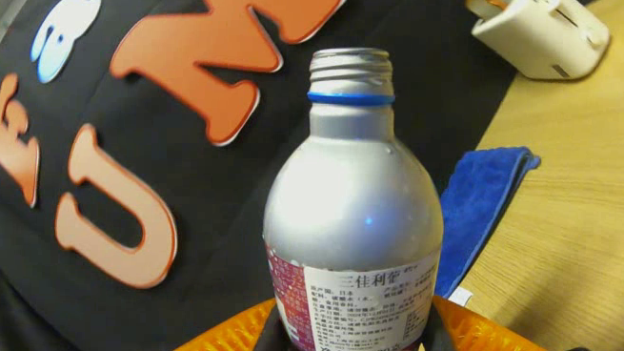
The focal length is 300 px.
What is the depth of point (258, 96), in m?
0.46
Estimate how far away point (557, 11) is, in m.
0.31
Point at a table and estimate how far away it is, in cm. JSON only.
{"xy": [597, 271], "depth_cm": 18.0}
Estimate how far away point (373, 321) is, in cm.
8.9
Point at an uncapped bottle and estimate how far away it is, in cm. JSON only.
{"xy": [352, 224], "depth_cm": 8.1}
